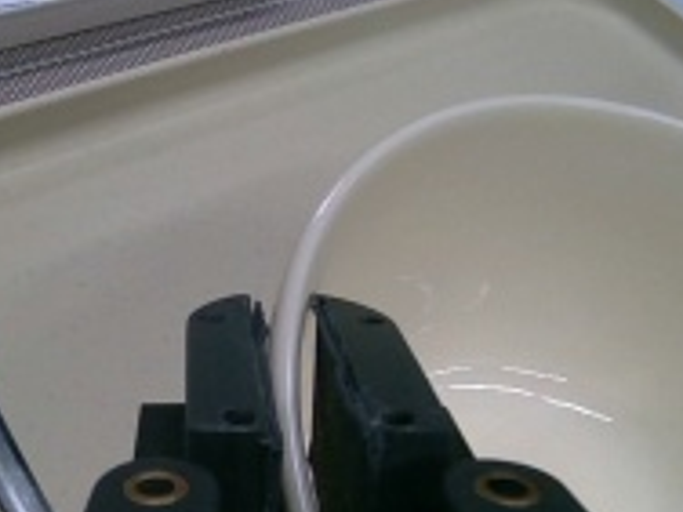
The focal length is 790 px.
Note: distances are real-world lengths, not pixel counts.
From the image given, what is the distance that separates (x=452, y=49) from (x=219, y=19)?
0.075 m

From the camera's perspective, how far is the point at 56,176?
182 millimetres

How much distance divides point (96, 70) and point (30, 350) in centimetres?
9.4

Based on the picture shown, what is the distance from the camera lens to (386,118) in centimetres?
23.4

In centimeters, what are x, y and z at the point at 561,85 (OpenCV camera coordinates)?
(6.8, -5.4, 27.2)

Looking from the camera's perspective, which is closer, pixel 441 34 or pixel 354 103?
pixel 354 103

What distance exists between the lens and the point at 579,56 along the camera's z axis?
28.5cm

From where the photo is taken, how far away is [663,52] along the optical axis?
0.299 meters

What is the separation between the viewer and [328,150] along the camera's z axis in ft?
0.716

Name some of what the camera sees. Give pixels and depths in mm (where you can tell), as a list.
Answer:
- tray (125, 157): 193 mm
- bowl (666, 357)

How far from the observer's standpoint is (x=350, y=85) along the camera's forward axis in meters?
0.238

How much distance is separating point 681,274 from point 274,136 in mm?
108

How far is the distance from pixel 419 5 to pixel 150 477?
0.716 feet

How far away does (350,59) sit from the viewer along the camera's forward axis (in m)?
0.245

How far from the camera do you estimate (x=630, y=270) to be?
0.149m

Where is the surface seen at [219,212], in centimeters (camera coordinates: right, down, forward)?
(-3.0, -1.1, 19.2)

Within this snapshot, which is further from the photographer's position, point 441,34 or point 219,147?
point 441,34

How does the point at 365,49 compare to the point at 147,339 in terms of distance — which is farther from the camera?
the point at 365,49
